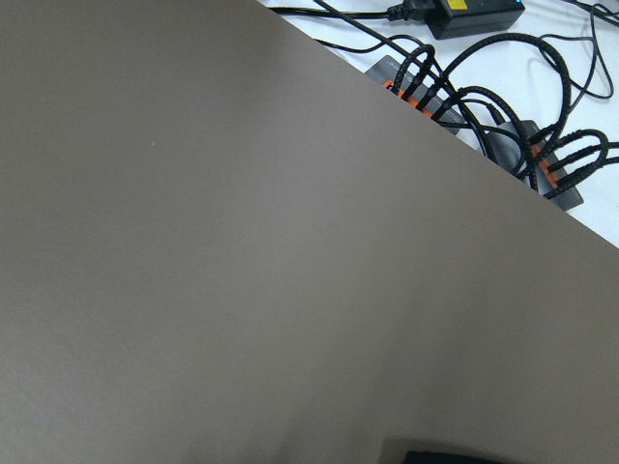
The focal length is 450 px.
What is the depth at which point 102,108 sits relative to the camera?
0.830 ft

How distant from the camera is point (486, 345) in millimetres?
267

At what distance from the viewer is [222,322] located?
0.229 meters

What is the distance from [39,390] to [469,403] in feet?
0.707

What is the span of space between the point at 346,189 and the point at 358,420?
133 millimetres

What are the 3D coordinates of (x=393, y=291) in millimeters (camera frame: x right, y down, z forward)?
(49, 33, 263)

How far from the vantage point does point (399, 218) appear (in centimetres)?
28.3

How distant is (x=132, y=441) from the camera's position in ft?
0.650

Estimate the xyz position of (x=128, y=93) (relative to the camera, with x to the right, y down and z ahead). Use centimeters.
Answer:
(-10.6, -8.2, 26.1)

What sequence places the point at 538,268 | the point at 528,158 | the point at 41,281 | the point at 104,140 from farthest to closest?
1. the point at 528,158
2. the point at 538,268
3. the point at 104,140
4. the point at 41,281

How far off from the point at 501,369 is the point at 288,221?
0.152 meters

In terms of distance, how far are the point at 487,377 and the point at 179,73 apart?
0.847ft

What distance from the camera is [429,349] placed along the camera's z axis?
0.839 ft

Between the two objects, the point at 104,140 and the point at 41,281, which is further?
the point at 104,140

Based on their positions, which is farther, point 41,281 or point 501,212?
point 501,212

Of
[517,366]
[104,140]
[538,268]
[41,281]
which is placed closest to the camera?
[41,281]

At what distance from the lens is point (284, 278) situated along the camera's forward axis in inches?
9.71

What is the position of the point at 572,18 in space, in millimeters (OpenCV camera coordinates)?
(322, -266, 550)

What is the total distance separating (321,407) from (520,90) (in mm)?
408

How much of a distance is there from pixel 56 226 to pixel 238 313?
100 mm

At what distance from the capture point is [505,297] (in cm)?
28.4

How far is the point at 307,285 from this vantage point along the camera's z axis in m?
0.249

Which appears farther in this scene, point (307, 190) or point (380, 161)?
point (380, 161)
